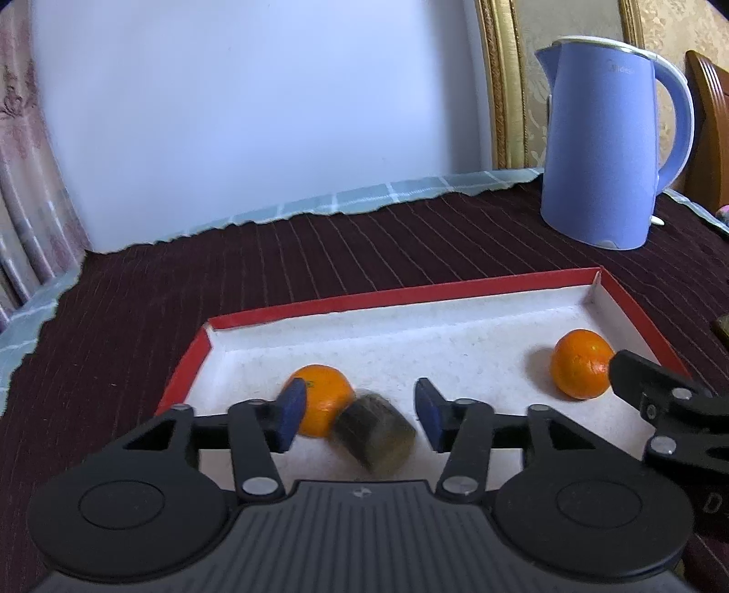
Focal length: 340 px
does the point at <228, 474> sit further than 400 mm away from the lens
no
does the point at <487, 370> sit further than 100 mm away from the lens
yes
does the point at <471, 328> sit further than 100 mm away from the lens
yes
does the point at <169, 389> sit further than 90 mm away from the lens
yes
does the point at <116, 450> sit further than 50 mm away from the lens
yes
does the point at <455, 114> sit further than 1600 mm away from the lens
no
